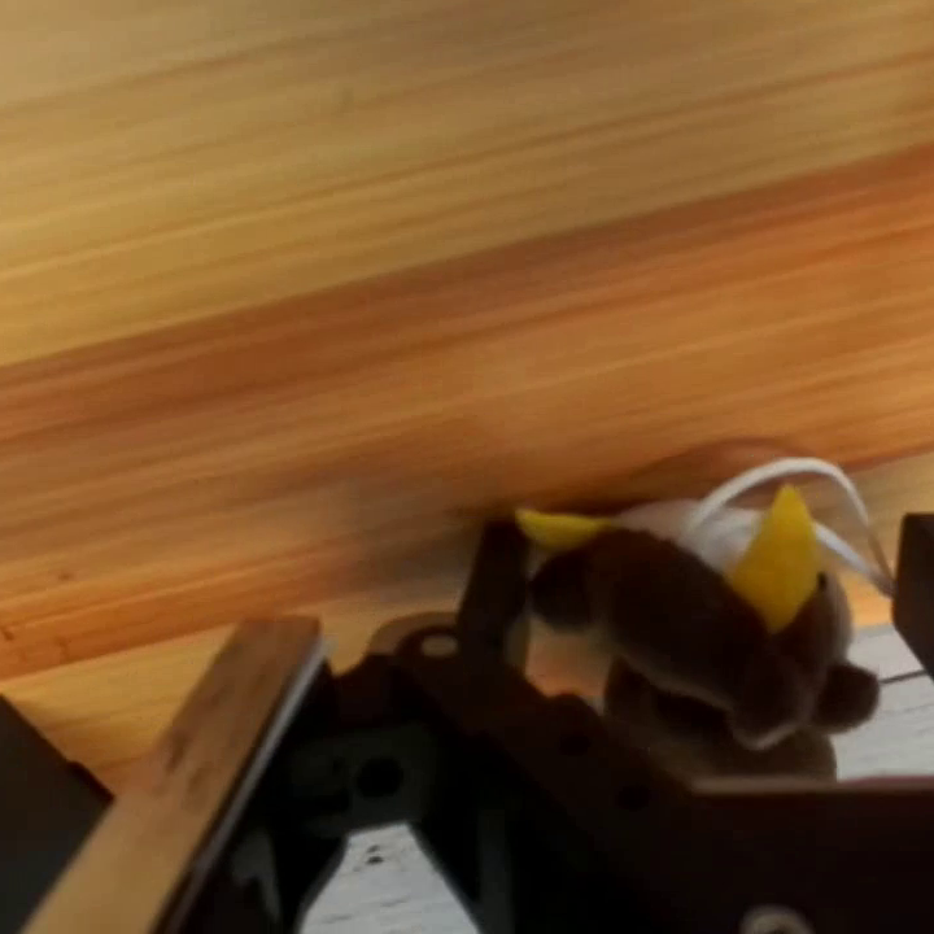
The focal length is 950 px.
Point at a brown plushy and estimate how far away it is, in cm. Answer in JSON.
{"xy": [719, 682], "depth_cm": 13.7}
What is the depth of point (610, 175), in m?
0.120
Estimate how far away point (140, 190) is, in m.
0.112
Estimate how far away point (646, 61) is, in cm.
11.2
